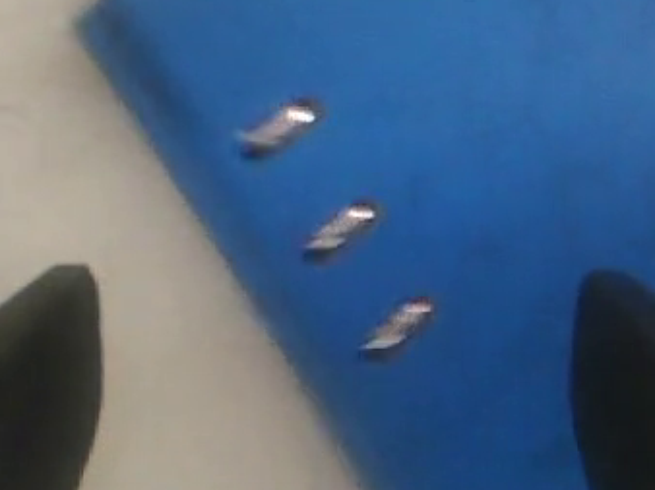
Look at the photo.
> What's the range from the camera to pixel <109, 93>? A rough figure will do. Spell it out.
one hundred fifty-six millimetres
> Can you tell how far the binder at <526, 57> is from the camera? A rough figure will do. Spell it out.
one hundred seventy-seven millimetres
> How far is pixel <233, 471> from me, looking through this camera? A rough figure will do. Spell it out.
one hundred sixty-six millimetres
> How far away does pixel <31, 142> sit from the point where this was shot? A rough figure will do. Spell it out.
one hundred fifty-two millimetres
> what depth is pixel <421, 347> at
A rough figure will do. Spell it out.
one hundred seventy-four millimetres
